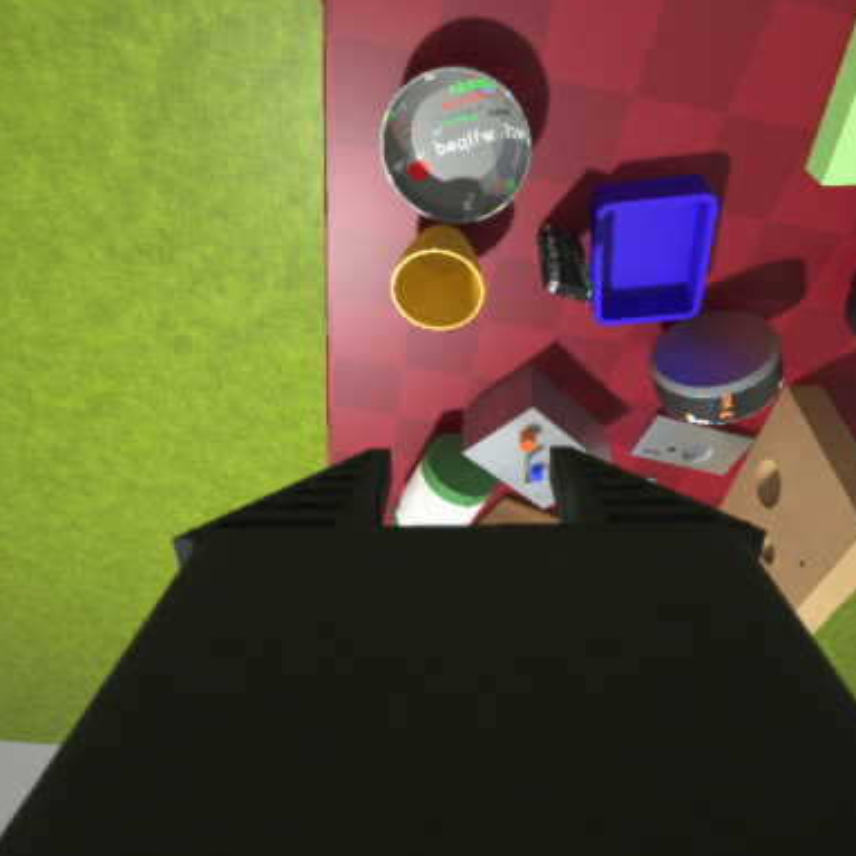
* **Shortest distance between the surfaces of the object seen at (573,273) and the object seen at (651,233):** 0.6 centimeters
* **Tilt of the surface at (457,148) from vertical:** 90 deg
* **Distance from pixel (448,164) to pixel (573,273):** 10.0 centimeters
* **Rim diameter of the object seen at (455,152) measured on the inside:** 8.0 centimeters
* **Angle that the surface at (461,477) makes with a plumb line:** 0 deg
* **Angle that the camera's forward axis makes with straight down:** 46 deg
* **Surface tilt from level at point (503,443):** 1 deg
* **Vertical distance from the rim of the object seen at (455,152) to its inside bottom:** 2.2 centimeters
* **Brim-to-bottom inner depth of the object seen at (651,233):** 2.3 centimeters
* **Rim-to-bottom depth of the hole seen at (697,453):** 0.7 centimeters
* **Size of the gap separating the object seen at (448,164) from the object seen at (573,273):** 3.5 centimeters
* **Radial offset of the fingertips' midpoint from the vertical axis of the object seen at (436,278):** 8.7 centimeters
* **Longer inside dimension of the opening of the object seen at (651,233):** 7.9 centimeters
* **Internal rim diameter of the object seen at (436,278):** 5.3 centimeters
